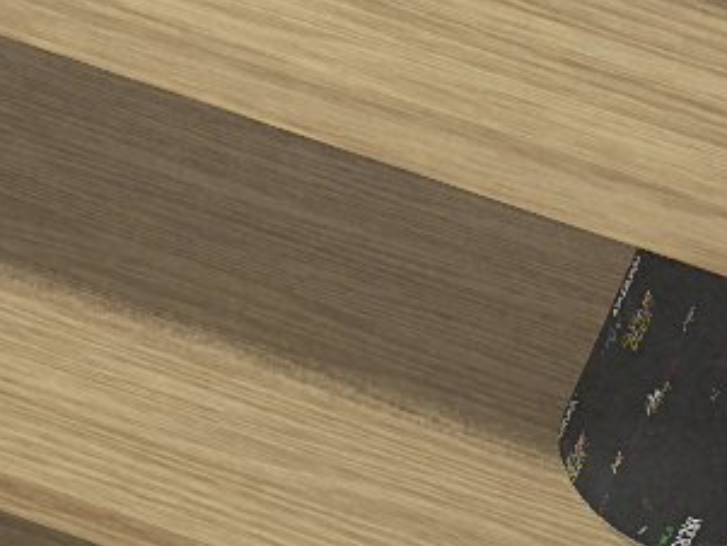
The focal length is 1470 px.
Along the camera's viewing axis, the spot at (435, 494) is 404 millimeters out.
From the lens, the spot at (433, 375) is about 436 millimeters away.
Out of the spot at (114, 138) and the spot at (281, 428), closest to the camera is the spot at (281, 428).
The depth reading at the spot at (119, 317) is 426 millimeters.
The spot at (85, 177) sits 467 millimeters from the camera.
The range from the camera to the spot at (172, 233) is 456 millimeters.
